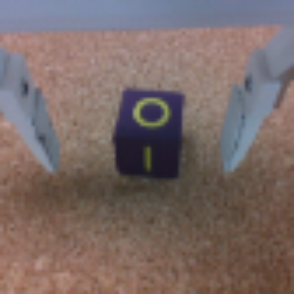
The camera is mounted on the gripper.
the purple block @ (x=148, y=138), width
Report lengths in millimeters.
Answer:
The purple block @ (x=148, y=138) has a width of 32 mm.
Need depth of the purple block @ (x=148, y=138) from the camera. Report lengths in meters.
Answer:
The purple block @ (x=148, y=138) is at a depth of 0.185 m.
